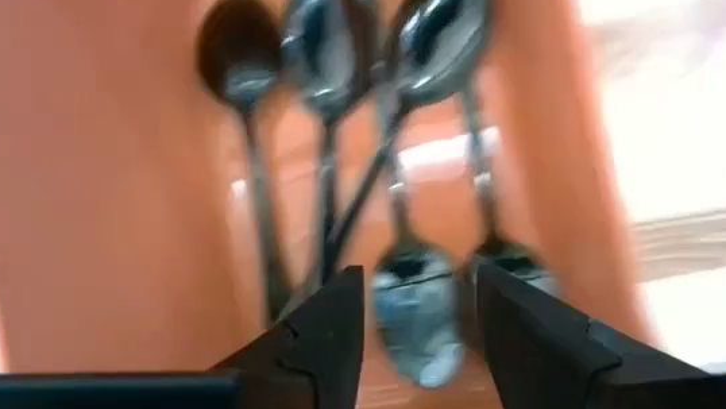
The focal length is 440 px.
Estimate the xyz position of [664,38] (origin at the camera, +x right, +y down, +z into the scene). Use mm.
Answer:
(149, -82, 209)

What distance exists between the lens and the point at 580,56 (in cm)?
14.4

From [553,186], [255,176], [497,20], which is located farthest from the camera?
[255,176]

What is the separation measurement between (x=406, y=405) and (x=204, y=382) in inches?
8.39

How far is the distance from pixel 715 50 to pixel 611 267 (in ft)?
0.467

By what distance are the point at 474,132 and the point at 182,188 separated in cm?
14.4

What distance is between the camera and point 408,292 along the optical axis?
0.197 m

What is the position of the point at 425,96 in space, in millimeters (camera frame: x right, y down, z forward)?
(31, -53, 215)

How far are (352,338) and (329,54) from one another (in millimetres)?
158

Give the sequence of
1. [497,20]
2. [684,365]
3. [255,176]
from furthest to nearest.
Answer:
1. [255,176]
2. [497,20]
3. [684,365]

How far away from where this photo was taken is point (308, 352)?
6.3 cm

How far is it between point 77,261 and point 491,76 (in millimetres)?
192

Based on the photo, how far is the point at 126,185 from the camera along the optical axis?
0.174 metres

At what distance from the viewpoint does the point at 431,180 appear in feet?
0.733

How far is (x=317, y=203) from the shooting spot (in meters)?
0.231

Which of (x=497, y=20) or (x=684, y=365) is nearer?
(x=684, y=365)

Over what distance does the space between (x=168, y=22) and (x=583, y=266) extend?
22.2 cm

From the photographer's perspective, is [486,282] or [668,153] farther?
[668,153]

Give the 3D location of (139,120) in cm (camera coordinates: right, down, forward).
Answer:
(-9.5, -3.6, 19.0)

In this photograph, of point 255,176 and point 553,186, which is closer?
point 553,186

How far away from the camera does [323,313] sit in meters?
0.077

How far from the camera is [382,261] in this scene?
222 mm

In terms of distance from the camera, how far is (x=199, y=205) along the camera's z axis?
0.710ft
